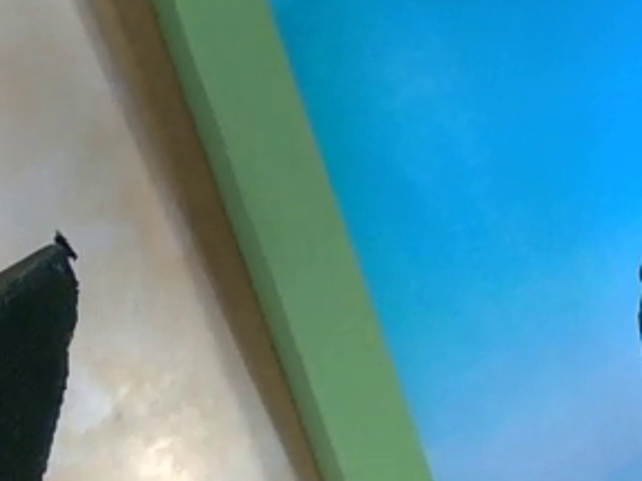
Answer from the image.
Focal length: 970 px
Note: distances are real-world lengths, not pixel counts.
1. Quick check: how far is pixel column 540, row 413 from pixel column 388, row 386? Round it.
Approximately 5 centimetres.
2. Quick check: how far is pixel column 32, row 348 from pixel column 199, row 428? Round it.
Approximately 11 centimetres.
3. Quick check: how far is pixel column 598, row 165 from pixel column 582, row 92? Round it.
Approximately 2 centimetres.
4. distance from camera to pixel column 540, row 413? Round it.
About 26 centimetres.
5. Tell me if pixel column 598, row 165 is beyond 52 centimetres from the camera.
nope
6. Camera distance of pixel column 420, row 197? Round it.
That's 24 centimetres.
